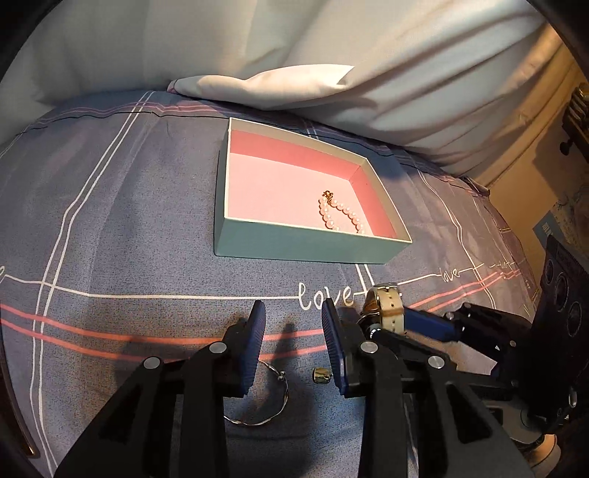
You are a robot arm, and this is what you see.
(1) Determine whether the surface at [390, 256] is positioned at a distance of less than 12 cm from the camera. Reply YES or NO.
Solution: NO
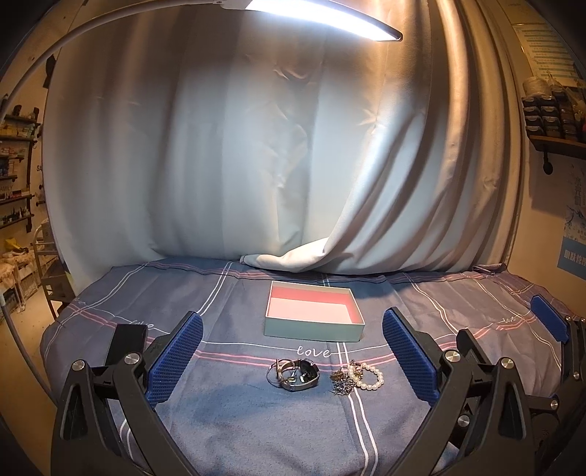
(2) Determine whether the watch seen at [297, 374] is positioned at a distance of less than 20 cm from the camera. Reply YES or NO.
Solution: NO
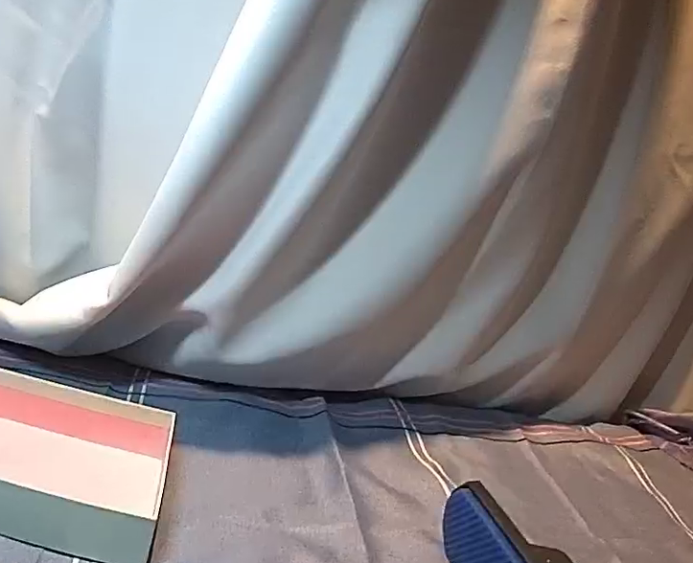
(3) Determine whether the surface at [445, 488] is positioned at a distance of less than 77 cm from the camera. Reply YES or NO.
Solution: YES
